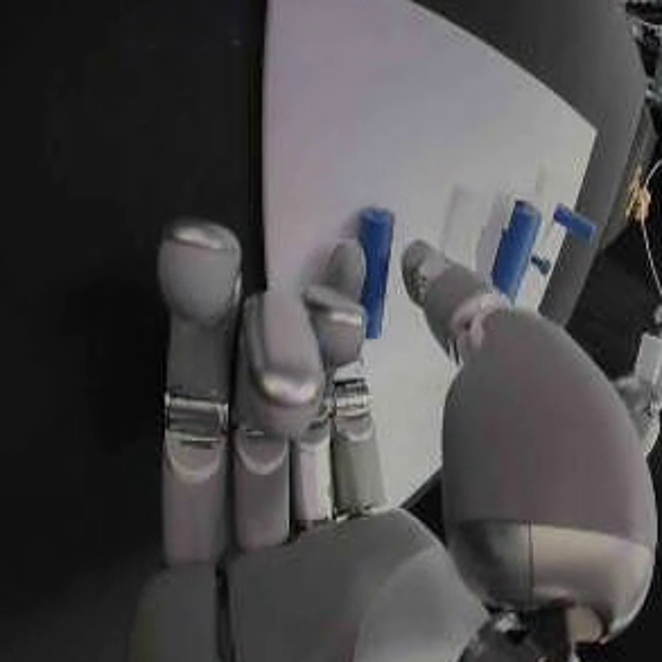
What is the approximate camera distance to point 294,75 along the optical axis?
0.291ft

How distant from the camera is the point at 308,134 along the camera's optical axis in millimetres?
102

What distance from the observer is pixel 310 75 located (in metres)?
0.091

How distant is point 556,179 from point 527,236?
4.92 inches

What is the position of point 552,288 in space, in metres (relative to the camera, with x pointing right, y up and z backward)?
(0.336, 0.055, -0.380)

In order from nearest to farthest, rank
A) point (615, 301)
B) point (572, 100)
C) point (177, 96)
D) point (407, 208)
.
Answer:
point (177, 96)
point (407, 208)
point (572, 100)
point (615, 301)

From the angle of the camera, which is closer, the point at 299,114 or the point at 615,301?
the point at 299,114

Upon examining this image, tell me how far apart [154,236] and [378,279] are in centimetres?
8.8

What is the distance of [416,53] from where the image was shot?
4.15 inches

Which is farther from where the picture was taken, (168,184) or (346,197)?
(346,197)

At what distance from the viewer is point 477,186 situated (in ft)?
0.541

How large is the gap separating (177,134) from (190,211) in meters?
0.021

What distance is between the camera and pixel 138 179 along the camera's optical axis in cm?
8.2

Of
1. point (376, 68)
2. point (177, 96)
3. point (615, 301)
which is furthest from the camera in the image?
point (615, 301)

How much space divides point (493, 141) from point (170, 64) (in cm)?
17.2

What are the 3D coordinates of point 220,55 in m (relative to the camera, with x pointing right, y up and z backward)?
(-0.036, 0.067, -0.077)

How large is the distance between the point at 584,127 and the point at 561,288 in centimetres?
27.4

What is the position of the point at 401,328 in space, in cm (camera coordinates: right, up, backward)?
(4.4, 0.1, -18.5)

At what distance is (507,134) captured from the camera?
15.8 centimetres

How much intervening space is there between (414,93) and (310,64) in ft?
0.169

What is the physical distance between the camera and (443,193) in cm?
15.2

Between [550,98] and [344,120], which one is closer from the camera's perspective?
[344,120]

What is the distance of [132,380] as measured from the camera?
0.108 meters
